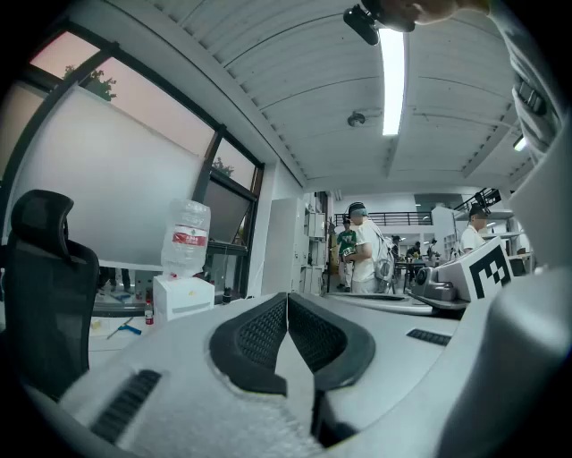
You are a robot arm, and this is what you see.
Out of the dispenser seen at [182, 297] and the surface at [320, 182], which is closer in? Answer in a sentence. Weighing the dispenser seen at [182, 297] against the surface at [320, 182] for camera distance, the nearer is the dispenser seen at [182, 297].
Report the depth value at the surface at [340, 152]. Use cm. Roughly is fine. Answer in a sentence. The range from the camera to the surface at [340, 152] is 212 cm.
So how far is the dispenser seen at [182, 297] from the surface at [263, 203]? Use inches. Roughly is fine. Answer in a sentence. The surface at [263, 203] lies at a distance from the dispenser seen at [182, 297] of about 64 in.
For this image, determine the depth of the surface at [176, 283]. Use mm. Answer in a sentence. The surface at [176, 283] appears at a camera distance of 565 mm.
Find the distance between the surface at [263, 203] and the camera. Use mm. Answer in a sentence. From the lens, the surface at [263, 203] is about 1998 mm away.
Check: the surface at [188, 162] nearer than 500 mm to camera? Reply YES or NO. NO.
